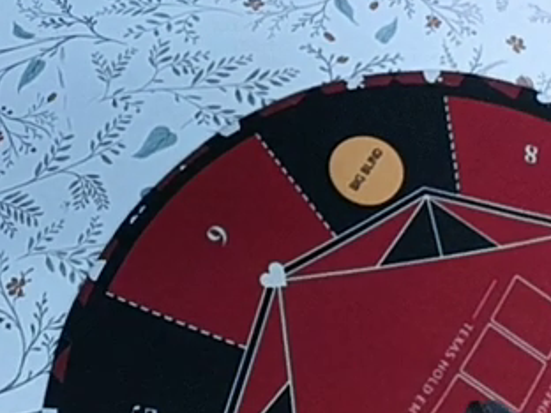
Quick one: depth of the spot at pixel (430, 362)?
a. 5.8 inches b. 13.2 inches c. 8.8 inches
b
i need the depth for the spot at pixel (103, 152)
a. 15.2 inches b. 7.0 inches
a
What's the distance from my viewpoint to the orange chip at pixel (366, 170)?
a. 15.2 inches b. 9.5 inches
a
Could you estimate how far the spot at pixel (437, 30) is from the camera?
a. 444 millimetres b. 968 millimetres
a
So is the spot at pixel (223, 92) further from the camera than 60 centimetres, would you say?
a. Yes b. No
b
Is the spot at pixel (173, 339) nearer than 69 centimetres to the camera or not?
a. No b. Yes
b
